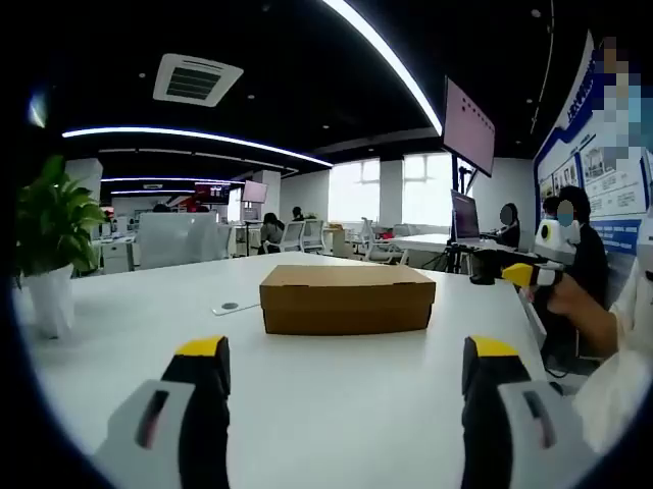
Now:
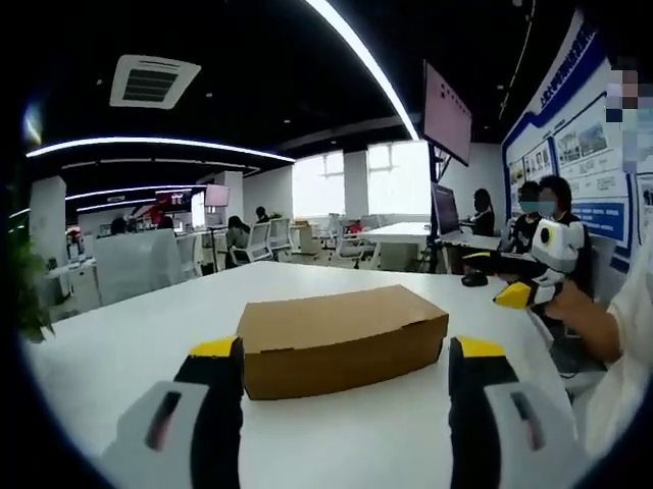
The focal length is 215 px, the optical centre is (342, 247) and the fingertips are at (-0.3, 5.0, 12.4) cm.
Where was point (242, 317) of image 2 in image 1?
[272, 271]
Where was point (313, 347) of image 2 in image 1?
[323, 287]
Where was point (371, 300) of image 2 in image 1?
[377, 269]
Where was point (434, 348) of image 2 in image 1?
[424, 311]
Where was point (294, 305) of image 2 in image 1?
[313, 267]
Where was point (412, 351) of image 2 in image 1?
[405, 310]
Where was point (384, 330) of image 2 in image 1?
[378, 284]
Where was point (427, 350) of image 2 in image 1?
[418, 312]
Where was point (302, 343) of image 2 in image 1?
[315, 284]
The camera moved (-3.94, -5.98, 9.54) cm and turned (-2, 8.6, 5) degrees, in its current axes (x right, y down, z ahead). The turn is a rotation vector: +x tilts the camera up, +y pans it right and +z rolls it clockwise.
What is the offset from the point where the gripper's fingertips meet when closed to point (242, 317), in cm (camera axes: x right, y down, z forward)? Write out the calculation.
Match in image 1: (272, 271)
Lens distortion: too large to triangulate
Depth: about 29.4 cm
Right of the camera: about -15.5 cm
Down from the camera: about 10.9 cm
Offset = (right, down, depth) - fingertips = (-15.5, 10.9, 29.4) - (-0.3, 5.0, 12.4) = (-15.2, 5.9, 17.0) cm
Between the fingers? no
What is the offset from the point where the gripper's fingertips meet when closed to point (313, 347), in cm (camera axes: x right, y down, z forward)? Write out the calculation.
Match in image 1: (323, 287)
Lens distortion: too large to triangulate
Depth: about 22.6 cm
Right of the camera: about -3.3 cm
Down from the camera: about 11.6 cm
Offset = (right, down, depth) - fingertips = (-3.3, 11.6, 22.6) - (-0.3, 5.0, 12.4) = (-3.0, 6.6, 10.2) cm
Between the fingers? no
